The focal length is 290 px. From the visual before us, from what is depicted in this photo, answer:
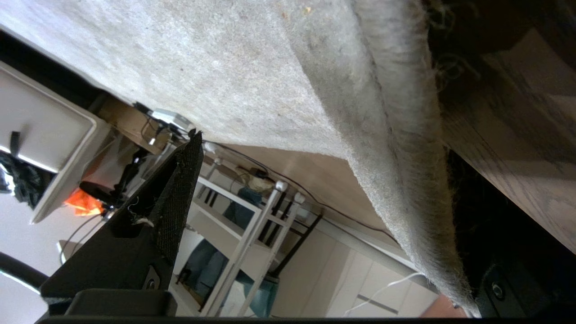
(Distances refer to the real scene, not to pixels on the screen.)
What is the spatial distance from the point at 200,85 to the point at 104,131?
4.091 feet

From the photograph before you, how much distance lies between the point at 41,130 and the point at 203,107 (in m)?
1.009

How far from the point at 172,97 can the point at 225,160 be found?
1.072 m

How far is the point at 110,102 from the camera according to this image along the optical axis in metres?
1.358

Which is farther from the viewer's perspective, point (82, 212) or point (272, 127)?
point (82, 212)

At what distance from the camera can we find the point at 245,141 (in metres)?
0.744

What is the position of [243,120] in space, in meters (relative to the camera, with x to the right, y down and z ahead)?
(-0.083, -0.082, 0.523)

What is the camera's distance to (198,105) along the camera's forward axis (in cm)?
60.2

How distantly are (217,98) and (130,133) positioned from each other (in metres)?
1.114

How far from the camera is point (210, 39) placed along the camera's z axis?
0.277 meters

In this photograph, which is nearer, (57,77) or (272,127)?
(272,127)

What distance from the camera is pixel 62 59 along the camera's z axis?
3.550ft

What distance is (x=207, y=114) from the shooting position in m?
0.648

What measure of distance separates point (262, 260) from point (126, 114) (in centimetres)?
93.0

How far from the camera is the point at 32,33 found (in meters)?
0.822

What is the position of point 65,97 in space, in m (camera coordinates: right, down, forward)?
(-0.991, -0.301, 1.271)

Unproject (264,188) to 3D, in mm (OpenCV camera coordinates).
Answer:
(-127, 118, 1511)

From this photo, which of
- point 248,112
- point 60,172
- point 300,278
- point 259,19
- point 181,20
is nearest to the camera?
point 259,19

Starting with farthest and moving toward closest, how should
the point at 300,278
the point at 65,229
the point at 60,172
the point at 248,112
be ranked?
the point at 300,278
the point at 65,229
the point at 60,172
the point at 248,112

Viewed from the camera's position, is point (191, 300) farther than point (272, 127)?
Yes

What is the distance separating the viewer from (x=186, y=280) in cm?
155.5

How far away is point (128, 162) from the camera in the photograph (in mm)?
2010

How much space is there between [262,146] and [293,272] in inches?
66.86
